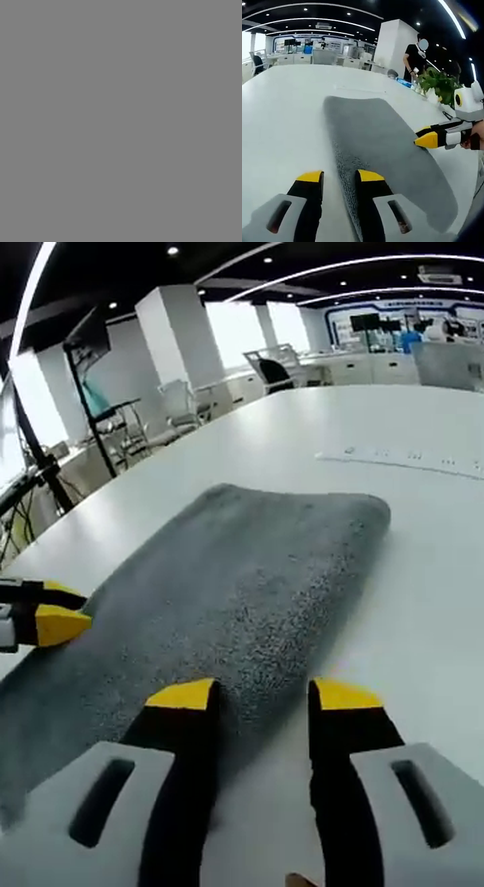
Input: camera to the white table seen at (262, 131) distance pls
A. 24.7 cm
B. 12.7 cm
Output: B.
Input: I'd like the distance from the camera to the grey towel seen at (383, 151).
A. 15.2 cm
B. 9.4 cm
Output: A.
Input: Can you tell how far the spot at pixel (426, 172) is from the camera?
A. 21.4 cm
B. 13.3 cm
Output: B.
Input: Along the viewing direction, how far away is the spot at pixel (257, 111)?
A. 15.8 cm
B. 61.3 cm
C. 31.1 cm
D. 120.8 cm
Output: A.
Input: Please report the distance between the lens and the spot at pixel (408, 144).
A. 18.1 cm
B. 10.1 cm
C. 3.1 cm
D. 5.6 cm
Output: A.
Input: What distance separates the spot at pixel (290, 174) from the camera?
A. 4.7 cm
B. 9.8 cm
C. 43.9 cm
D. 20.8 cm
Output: B.
